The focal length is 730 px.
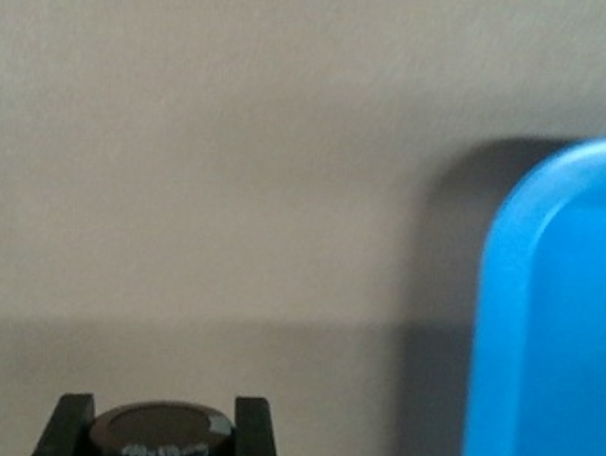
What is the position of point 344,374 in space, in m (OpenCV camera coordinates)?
(0.013, 0.047, 0.243)

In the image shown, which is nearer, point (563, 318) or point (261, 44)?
point (261, 44)

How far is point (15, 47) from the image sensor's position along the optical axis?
21.0 cm

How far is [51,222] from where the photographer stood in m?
0.22

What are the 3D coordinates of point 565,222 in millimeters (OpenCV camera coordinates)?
(81, -2, 239)

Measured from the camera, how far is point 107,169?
0.22 meters

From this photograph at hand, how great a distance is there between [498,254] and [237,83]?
0.09m

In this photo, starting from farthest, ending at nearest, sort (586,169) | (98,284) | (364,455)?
(364,455), (98,284), (586,169)

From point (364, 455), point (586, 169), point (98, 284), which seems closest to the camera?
point (586, 169)

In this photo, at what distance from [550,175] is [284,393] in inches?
4.17

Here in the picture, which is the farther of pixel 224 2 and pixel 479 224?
pixel 479 224

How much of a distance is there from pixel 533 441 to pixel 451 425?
2.7 cm

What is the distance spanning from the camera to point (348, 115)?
22.7cm

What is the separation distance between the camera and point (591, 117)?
0.24m

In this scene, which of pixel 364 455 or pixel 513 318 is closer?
pixel 513 318

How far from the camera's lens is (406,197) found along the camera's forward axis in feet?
0.77

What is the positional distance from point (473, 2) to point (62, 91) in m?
0.13

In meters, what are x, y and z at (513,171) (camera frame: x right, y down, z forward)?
(0.065, -0.018, 0.237)

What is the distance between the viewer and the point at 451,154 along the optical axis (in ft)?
0.77

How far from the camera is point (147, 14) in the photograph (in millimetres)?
214

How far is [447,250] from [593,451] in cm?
8.4

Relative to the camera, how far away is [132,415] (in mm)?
146
